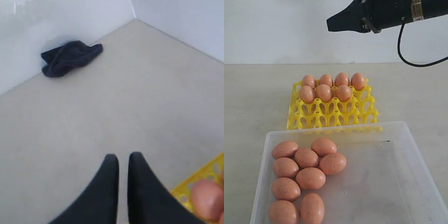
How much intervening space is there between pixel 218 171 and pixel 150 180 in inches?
11.76

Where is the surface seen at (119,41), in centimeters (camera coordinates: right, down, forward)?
(2.5, -23.5, 84.8)

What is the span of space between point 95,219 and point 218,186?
286mm

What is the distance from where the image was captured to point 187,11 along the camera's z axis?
0.588 m

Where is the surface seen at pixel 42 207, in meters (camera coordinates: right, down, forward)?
(-0.125, 0.173, 0.481)

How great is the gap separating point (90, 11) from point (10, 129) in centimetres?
45.0

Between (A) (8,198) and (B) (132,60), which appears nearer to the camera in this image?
(A) (8,198)

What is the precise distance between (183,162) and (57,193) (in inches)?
9.36

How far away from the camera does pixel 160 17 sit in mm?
736

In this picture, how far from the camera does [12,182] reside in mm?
558

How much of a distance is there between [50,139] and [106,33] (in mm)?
475

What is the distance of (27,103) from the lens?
0.776m

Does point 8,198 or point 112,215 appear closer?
point 112,215

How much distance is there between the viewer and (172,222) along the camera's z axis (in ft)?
0.223

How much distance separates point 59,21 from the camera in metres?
0.822

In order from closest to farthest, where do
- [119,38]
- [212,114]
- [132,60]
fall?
1. [212,114]
2. [132,60]
3. [119,38]

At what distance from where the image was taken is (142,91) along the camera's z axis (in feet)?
2.003

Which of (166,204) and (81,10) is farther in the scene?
(81,10)

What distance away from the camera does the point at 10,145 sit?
65.5 centimetres

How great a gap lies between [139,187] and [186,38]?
641mm

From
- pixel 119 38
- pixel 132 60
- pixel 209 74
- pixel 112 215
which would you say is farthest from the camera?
pixel 119 38

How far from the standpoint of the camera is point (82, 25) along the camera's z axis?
0.861 m

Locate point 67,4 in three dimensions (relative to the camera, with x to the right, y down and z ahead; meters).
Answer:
(-0.140, -0.336, 0.801)
